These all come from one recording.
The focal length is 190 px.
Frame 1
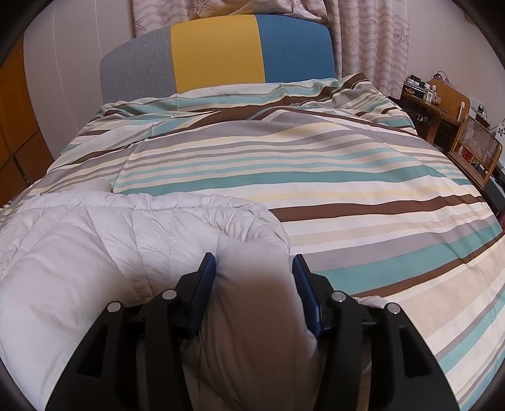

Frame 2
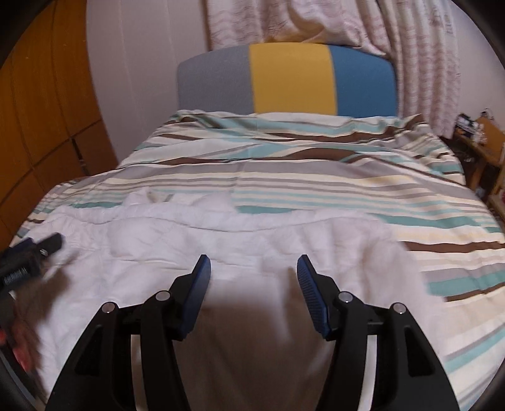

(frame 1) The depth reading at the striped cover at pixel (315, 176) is 20.8cm.
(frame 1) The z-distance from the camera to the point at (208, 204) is 15.1cm.
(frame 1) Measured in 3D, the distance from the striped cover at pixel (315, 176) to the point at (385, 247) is 10.8cm.
